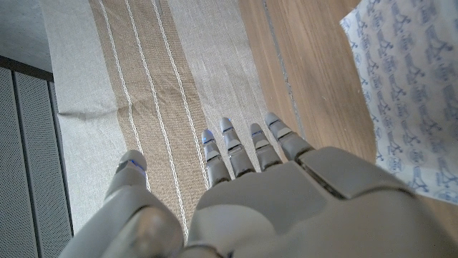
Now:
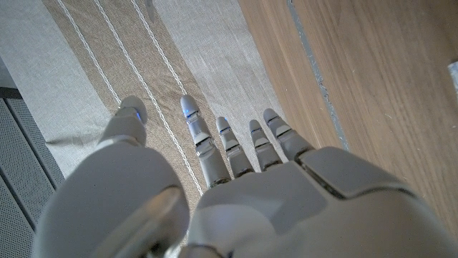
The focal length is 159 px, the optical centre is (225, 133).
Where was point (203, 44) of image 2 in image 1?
[206, 52]
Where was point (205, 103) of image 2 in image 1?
[198, 102]
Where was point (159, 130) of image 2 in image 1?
[152, 119]
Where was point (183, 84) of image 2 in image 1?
[182, 83]
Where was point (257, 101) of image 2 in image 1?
[247, 109]
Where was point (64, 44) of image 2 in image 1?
[96, 37]
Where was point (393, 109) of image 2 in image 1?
[326, 87]
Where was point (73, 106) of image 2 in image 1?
[88, 86]
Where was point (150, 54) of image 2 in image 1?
[160, 53]
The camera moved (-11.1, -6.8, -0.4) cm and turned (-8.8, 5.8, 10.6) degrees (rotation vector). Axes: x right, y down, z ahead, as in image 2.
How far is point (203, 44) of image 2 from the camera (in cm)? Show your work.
Same point in image 1: (206, 52)
Lens distortion: small, but non-square pixels can throw off triangulation
Depth ≈ 54.4 cm
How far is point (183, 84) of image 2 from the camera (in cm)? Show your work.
Same point in image 1: (182, 83)
Lens distortion: small, but non-square pixels can throw off triangulation
Depth ≈ 55.6 cm
